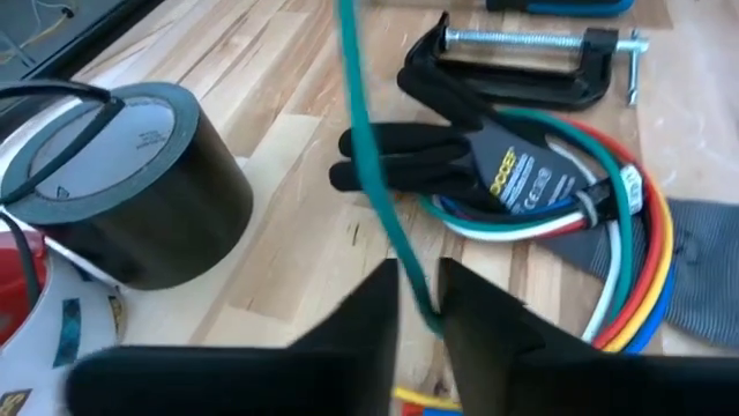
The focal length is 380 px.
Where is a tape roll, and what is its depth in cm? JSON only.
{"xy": [142, 206], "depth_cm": 17.8}
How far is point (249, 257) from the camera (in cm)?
23.2
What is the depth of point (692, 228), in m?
0.190
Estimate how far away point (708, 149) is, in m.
0.227
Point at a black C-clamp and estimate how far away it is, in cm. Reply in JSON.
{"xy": [558, 90], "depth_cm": 26.2}
